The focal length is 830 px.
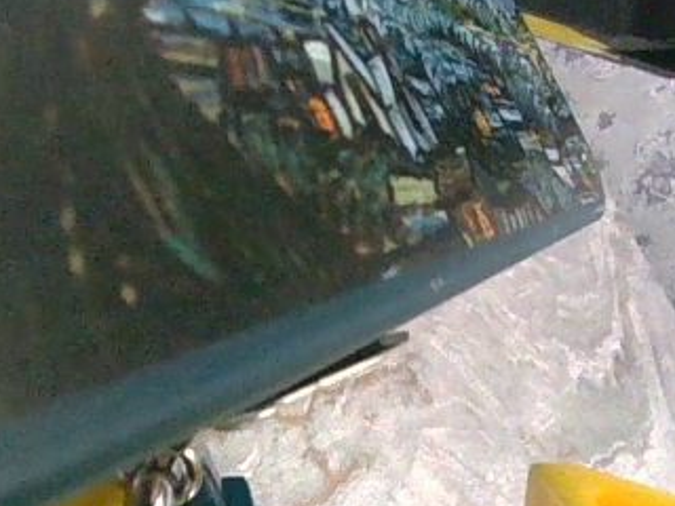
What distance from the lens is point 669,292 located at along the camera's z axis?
59.7 centimetres

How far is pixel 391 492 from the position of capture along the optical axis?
18.4 centimetres

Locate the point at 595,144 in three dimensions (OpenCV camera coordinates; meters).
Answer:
(0.185, -0.078, 0.588)

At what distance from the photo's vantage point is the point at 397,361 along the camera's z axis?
21.1 centimetres

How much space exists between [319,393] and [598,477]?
97mm

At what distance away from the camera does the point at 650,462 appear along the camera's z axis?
1.152 feet

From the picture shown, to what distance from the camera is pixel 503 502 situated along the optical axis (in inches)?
8.87

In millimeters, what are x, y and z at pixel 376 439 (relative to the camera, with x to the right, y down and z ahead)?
(9, 42, 189)

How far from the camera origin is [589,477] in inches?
3.37

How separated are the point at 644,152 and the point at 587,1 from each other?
1.549 feet

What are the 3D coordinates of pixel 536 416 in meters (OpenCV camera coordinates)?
(0.064, 0.052, 0.270)

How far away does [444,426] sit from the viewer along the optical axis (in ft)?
0.710

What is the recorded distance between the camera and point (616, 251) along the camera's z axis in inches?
18.81

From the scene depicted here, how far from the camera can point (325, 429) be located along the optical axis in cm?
17.4
